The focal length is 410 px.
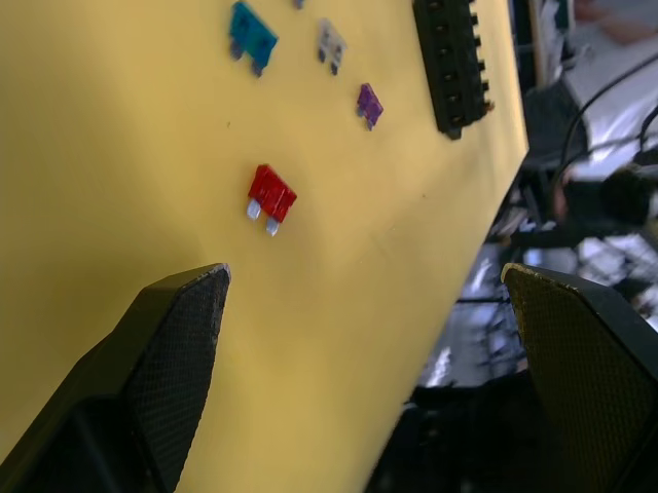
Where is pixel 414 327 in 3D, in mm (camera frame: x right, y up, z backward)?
(50, -46, -231)

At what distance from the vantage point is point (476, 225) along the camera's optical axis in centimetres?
36.5

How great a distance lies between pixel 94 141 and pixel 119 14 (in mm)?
36

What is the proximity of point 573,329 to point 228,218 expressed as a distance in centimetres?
9.4

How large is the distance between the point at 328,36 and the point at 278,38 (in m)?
0.037

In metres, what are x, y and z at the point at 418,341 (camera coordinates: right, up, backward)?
(0.053, -0.055, -0.233)

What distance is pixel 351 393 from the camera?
6.69 inches

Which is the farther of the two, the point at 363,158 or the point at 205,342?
the point at 363,158

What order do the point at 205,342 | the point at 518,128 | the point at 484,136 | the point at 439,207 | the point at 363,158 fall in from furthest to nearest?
the point at 518,128 → the point at 484,136 → the point at 439,207 → the point at 363,158 → the point at 205,342

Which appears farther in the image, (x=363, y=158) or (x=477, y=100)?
(x=477, y=100)

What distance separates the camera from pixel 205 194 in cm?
11.7

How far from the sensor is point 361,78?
209 mm

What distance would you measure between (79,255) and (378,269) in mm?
139

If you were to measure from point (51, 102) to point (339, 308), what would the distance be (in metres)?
0.119

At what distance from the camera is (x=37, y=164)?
8.3cm

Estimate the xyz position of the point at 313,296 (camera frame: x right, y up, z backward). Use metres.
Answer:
(-0.005, -0.019, -0.154)

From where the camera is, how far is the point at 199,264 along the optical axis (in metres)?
0.112

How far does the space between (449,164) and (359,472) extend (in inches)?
8.97

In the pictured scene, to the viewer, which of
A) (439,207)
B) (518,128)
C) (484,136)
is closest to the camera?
(439,207)

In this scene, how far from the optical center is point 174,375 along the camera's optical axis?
0.226 ft

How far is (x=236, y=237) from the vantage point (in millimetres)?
126

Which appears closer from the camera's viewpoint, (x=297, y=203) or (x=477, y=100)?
(x=297, y=203)

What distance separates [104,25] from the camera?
0.325 feet
